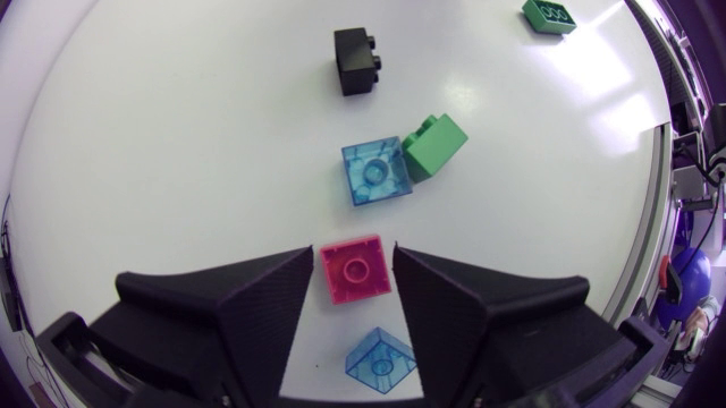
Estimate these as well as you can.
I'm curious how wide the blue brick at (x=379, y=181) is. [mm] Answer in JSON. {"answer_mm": 31}
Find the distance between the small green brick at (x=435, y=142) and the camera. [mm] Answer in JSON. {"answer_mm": 126}
